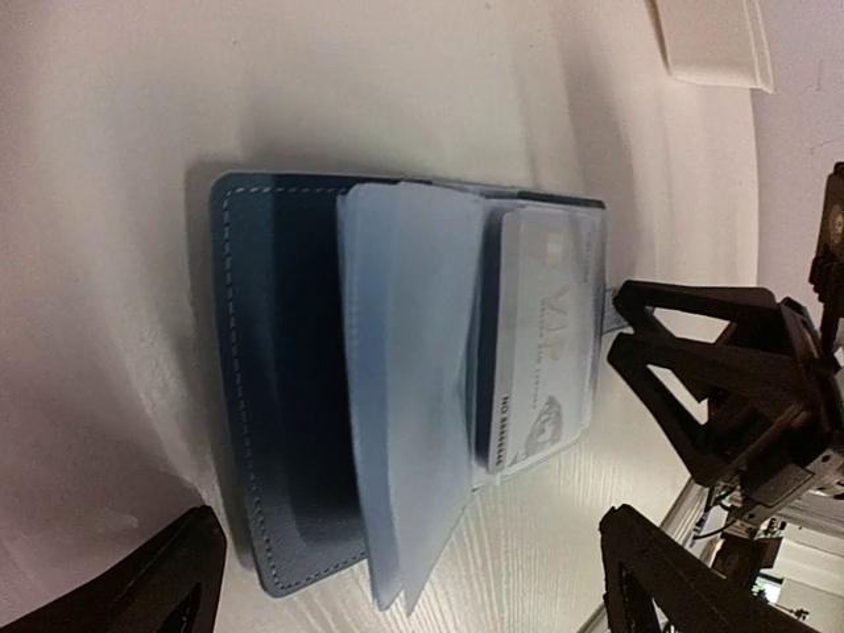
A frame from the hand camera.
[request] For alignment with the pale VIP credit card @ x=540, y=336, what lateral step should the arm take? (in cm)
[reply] Right: 4 cm
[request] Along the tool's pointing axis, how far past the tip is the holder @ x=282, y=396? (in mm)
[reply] Around 16 mm
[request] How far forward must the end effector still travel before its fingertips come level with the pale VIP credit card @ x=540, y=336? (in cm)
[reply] Around 7 cm
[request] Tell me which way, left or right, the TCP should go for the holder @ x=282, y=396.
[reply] Left
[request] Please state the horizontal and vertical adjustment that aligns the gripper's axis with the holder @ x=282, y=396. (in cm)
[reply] Left: 3 cm, up: 3 cm
